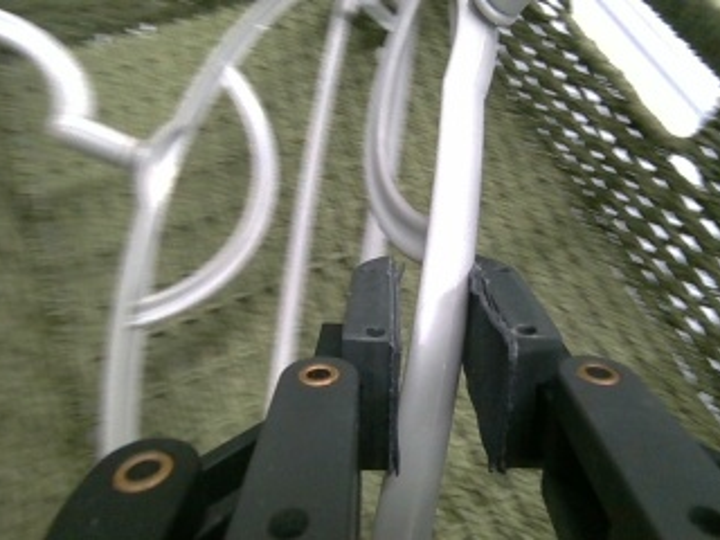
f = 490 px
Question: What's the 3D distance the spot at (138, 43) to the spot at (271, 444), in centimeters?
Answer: Around 28.8 cm.

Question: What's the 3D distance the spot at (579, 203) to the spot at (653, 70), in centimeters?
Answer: Around 12.9 cm.

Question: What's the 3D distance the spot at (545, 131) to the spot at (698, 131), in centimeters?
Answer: Around 8.9 cm.

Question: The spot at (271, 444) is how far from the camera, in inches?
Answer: Somewhere near 2.3 in.

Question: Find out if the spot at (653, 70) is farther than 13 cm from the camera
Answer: yes

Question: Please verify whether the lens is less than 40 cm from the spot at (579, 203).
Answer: yes

